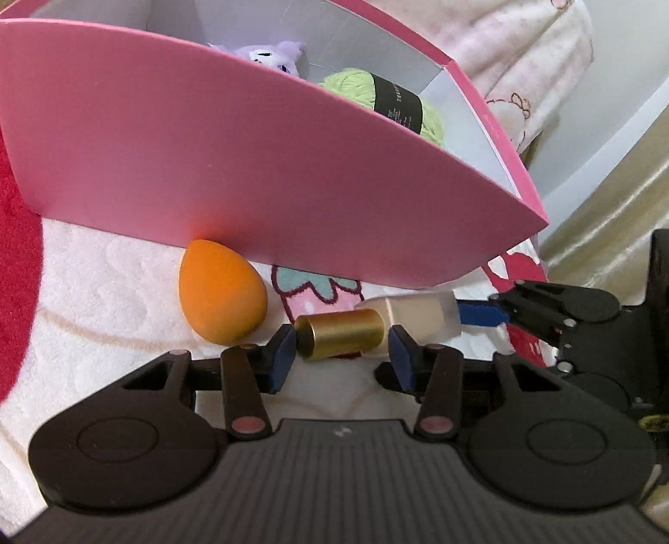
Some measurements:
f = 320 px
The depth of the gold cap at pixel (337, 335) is 15.7 centimetres.
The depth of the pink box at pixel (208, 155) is 10.1 centimetres.
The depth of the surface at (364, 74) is 20.3 centimetres.
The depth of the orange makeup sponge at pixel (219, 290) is 12.6 centimetres.
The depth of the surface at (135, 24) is 15.7 centimetres.
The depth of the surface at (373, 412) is 16.8 centimetres.
